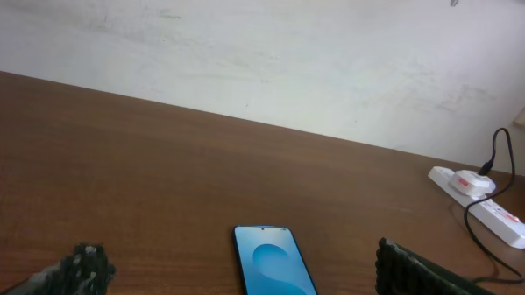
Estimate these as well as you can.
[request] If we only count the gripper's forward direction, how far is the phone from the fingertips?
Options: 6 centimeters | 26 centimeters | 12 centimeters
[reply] 12 centimeters
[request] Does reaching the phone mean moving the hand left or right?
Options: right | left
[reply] right
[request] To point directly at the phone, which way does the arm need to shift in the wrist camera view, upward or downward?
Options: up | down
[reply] down
